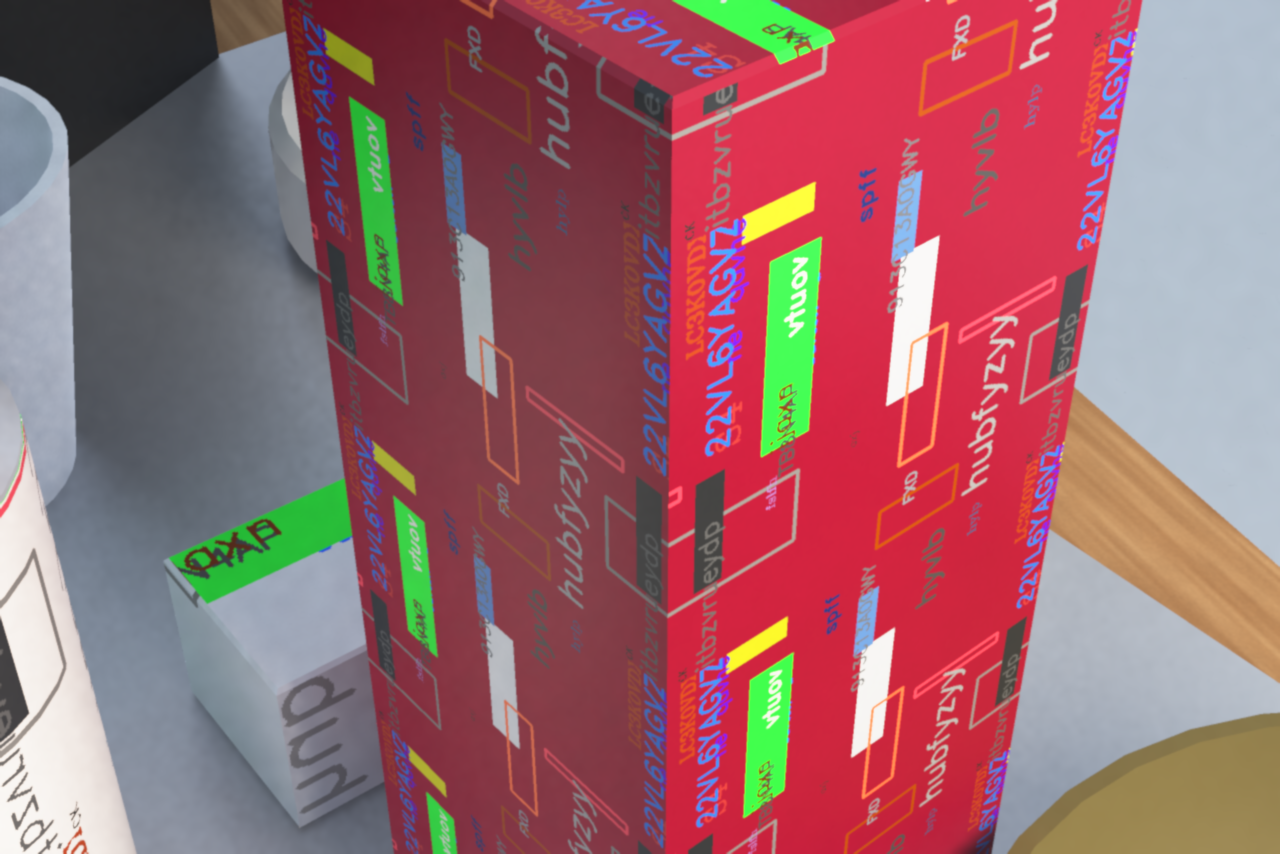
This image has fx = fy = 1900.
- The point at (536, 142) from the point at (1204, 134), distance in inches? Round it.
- Estimated: 90 inches.
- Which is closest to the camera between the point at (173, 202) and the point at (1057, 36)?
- the point at (1057, 36)
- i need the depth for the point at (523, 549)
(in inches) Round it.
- Roughly 9 inches.
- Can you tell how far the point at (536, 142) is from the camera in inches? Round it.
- I'd estimate 8 inches.
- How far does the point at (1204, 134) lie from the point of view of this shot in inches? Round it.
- Close to 92 inches.
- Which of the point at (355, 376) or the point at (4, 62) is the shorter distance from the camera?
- The point at (355, 376), I think.
